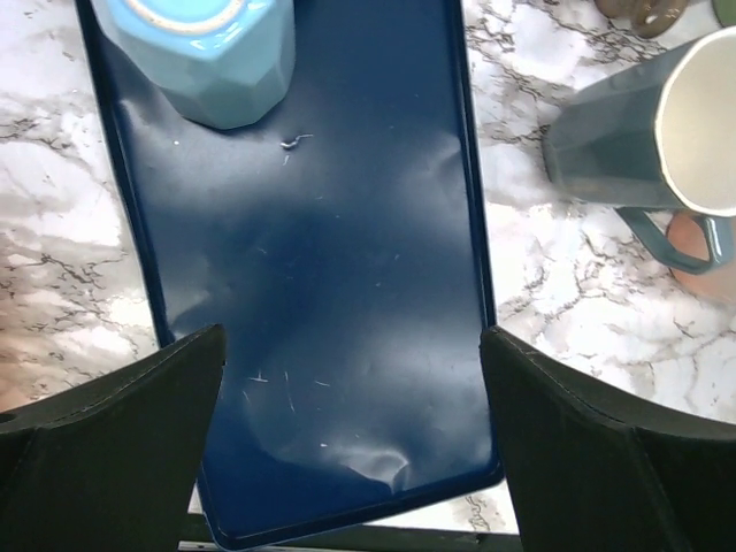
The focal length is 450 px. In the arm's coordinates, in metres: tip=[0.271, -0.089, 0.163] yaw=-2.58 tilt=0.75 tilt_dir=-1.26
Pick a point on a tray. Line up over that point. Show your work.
Tray: at (336, 250)
Going straight down, the gripper lands at: (310, 276)
Error right in the picture ≈ 0.016 m
Error up in the picture ≈ 0.017 m
Picture right, in the arm's axes = (cos(yaw), sin(yaw)) = (cos(-2.58), sin(-2.58)) = (-0.846, -0.533)
Picture up, in the arm's axes = (-sin(yaw), cos(yaw)) = (0.533, -0.846)
Move = error right × picture right + error up × picture up = 0.016 × (-0.846, -0.533) + 0.017 × (0.533, -0.846) = (-0.004, -0.023) m
New position = tip + move = (0.271, -0.089) + (-0.004, -0.023) = (0.267, -0.112) m
Length of the move = √((-0.004)² + (-0.023)²) = 0.023 m
Lined up before the move (within 0.02 m)? 0.023 ≥ 0.02, so no
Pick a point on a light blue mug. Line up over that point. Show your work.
Light blue mug: at (219, 56)
Going straight down, the gripper lands at: (310, 276)
Error right in the picture ≈ -0.041 m
Error up in the picture ≈ 0.097 m
Picture right, in the arm's axes = (cos(yaw), sin(yaw)) = (cos(-2.58), sin(-2.58)) = (-0.846, -0.533)
Picture up, in the arm's axes = (-sin(yaw), cos(yaw)) = (0.533, -0.846)
Move = error right × picture right + error up × picture up = -0.041 × (-0.846, -0.533) + 0.097 × (0.533, -0.846) = (0.086, -0.060) m
New position = tip + move = (0.271, -0.089) + (0.086, -0.060) = (0.357, -0.149) m
Length of the move = √(0.086² + (-0.060)²) = 0.105 m
Lined up before the move (within 0.02 m)? 0.105 ≥ 0.02, so no
